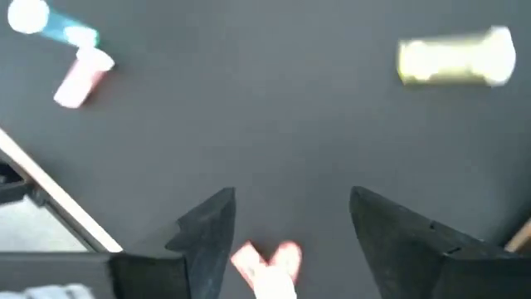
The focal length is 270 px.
Seen from the camera, does reaching the red bottle at (287, 259) from its left put the hand between the yellow bottle at (456, 58) and the red bottle at (287, 259)?
No

With y measured upward from the image's bottom edge, is the y of the red bottle at (287, 259) greater than the y of the yellow bottle at (456, 58)?
No

Suppose the yellow bottle at (456, 58) gets packed so it sits right over the red bottle at (287, 259). In the photo, does the yellow bottle at (456, 58) move left or right?
Left

Viewed upside down, would the red bottle at (287, 259) look higher in the photo than the yellow bottle at (456, 58)?
Yes

